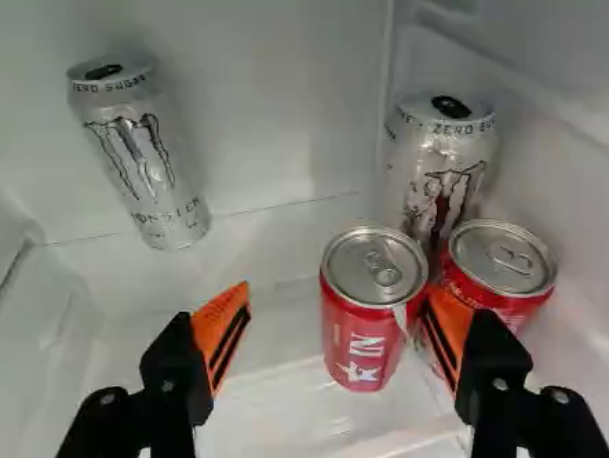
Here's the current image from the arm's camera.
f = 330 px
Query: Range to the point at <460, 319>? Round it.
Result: 14 centimeters.
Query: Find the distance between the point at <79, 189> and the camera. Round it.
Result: 32 centimeters.
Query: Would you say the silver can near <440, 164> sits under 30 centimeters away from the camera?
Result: Yes.
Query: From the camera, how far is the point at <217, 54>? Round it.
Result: 27 centimeters.
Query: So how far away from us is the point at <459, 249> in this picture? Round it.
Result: 18 centimeters.
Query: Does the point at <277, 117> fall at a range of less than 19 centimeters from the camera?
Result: No.
